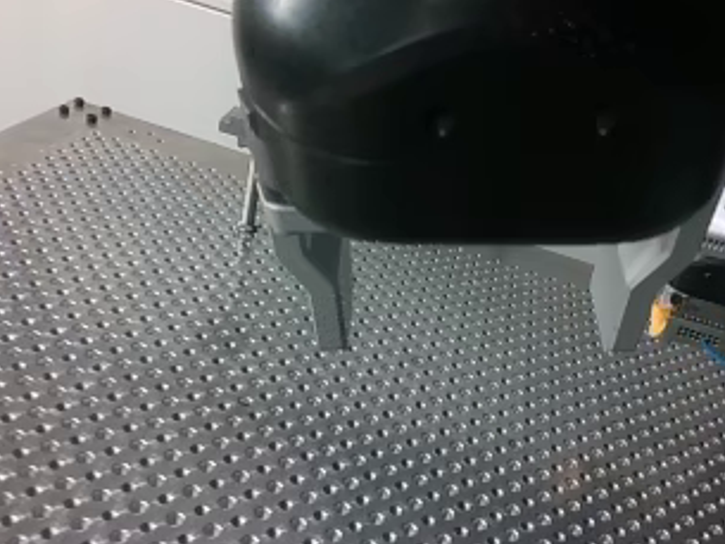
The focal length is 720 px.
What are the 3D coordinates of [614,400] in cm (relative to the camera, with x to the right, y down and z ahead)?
(20.0, 10.2, 55.8)

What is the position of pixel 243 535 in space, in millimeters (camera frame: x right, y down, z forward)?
(-62, 138, 379)

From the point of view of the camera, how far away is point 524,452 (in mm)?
482

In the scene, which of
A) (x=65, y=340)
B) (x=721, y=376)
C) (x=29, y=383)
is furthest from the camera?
(x=721, y=376)

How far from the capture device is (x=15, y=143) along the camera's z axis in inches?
27.25

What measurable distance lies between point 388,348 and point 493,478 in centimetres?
13.9

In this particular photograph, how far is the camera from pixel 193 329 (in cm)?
52.0

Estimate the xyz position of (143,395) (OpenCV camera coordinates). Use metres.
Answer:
(-0.132, 0.076, 0.451)

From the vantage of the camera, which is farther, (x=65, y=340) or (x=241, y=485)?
(x=65, y=340)

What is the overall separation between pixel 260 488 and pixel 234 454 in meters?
0.029

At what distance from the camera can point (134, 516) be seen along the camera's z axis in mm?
376

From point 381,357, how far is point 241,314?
109 millimetres

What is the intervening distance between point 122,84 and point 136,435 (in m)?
1.020

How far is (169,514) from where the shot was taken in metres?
0.382

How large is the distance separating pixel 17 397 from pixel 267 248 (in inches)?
10.13

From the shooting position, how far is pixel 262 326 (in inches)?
21.29

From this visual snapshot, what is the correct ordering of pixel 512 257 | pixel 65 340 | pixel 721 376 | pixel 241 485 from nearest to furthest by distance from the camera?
pixel 241 485, pixel 65 340, pixel 721 376, pixel 512 257

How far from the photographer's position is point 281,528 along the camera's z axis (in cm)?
38.8

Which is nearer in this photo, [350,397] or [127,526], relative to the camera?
[127,526]

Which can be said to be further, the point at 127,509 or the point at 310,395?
the point at 310,395

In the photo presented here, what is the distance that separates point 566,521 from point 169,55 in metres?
1.071

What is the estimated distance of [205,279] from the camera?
57.6 cm

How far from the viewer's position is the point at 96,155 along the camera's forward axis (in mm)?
709
